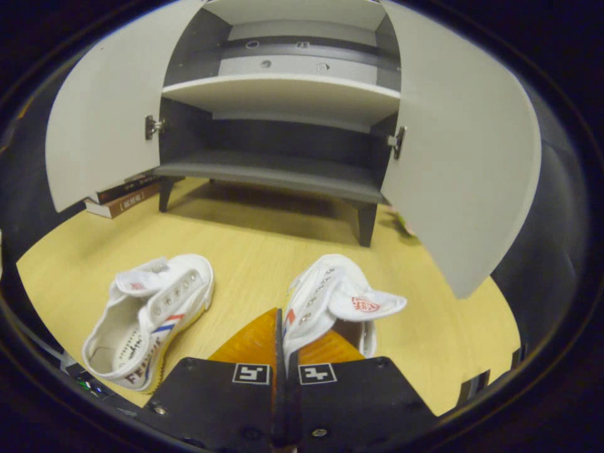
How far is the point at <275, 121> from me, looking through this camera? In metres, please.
0.488 metres
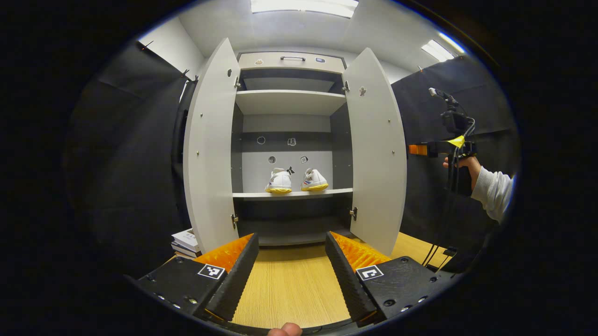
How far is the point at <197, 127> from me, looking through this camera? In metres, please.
0.229 metres
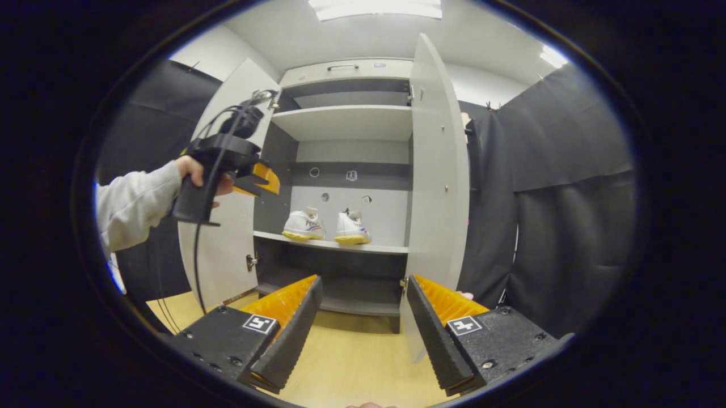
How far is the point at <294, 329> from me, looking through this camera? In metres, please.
0.073 metres
